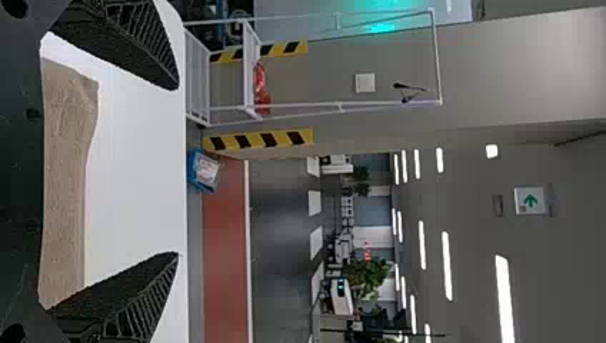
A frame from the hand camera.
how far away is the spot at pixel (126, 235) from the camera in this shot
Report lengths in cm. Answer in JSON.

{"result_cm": 39.1}

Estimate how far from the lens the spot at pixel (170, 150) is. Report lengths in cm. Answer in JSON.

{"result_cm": 48.9}

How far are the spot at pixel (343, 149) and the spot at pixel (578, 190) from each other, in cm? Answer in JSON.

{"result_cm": 175.7}

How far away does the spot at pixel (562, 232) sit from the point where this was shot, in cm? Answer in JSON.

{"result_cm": 247.6}

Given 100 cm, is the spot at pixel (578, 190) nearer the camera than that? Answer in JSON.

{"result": false}

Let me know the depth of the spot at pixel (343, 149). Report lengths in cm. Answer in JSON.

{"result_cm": 245.2}

